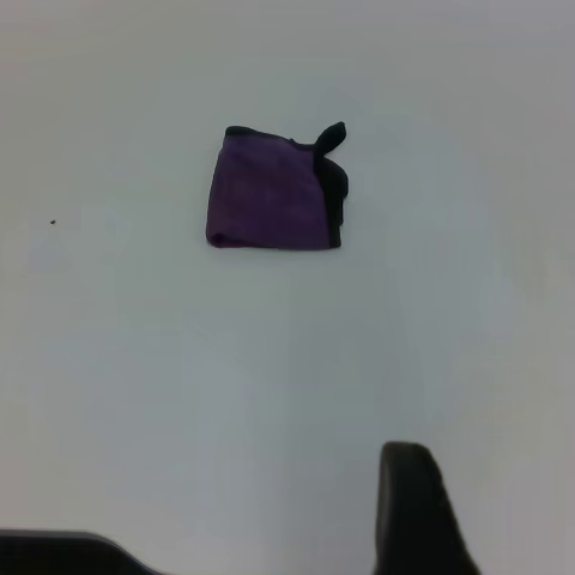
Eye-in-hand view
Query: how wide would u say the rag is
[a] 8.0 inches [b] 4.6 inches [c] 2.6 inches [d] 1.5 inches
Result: [b] 4.6 inches
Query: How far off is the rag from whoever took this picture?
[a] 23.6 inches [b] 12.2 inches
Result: [a] 23.6 inches
